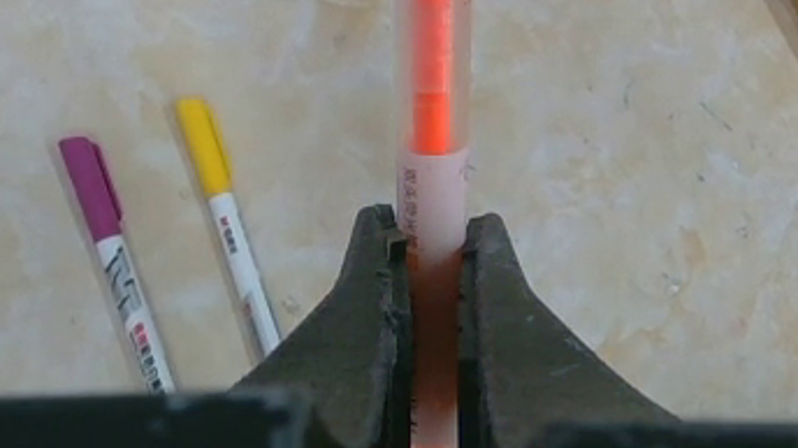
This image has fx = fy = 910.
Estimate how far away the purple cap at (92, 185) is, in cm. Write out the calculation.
Physical size ≈ 4.1 cm
Edges: (74, 137), (111, 235)
Size in the image = √((111 − 74)² + (235 − 137)²) = 105 px
Depth = focal length × physical size / size in the image = 910 × 4.1 / 105 = 35.5 cm
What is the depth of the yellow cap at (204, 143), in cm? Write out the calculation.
Physical size ≈ 4.1 cm
Edges: (188, 97), (221, 191)
Size in the image = √((221 − 188)² + (191 − 97)²) = 100 px
Depth = focal length × physical size / size in the image = 910 × 4.1 / 100 = 37.3 cm
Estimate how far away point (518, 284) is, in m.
0.111
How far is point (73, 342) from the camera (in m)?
0.333
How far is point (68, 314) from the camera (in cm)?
33.6
